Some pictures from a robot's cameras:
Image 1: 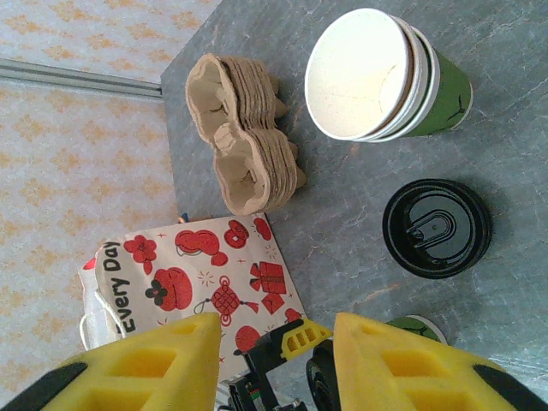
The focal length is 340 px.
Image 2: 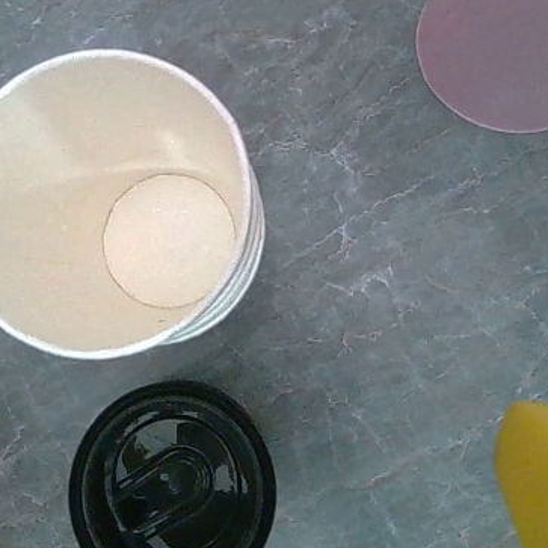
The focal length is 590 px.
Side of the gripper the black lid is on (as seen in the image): left
